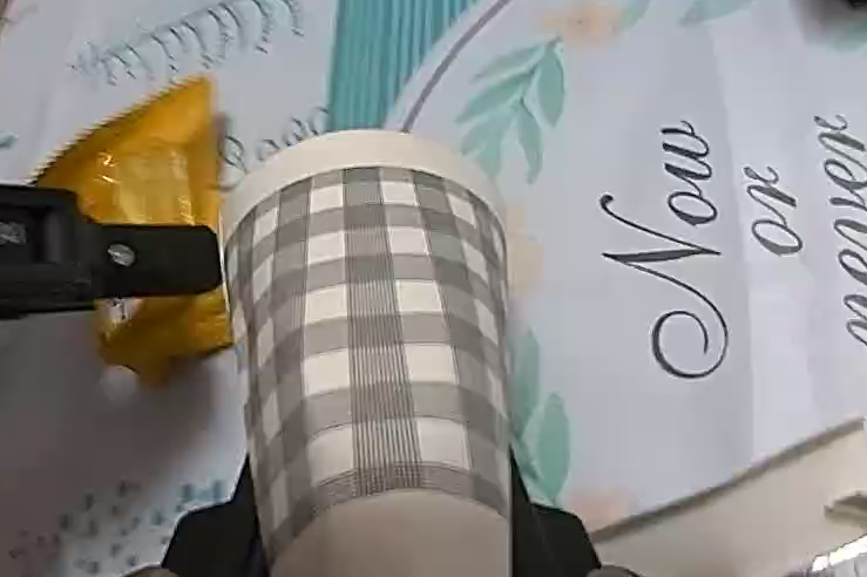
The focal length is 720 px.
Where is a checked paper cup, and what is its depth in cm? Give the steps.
Location: (365, 245)
Endpoints: (248, 427), (505, 408)
Apparent size = sqrt((505 - 248)^2 + (427 - 408)^2) = 258 px
Real size: about 3.4 cm
Depth = focal length * real size / apparent size = 720 * 3.4 / 258 = 9.5 cm
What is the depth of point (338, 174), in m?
0.104
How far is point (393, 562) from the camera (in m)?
0.072
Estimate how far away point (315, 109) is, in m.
0.212
